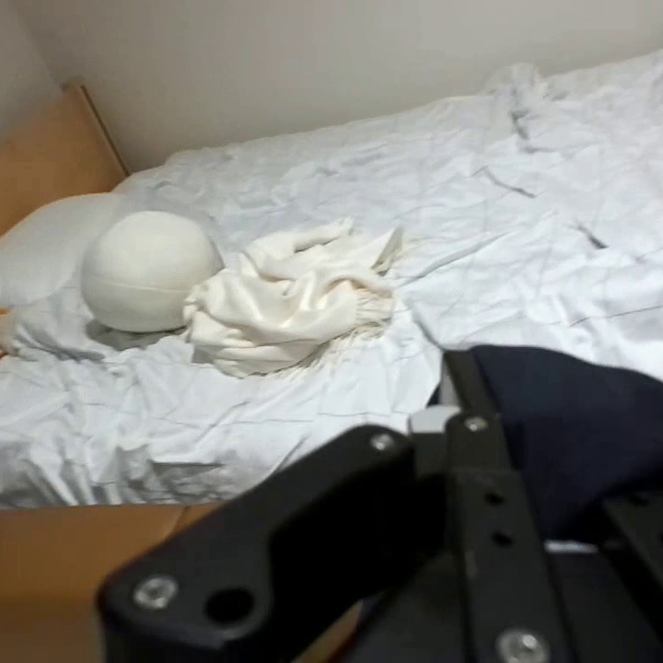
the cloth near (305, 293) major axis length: 0.52 m
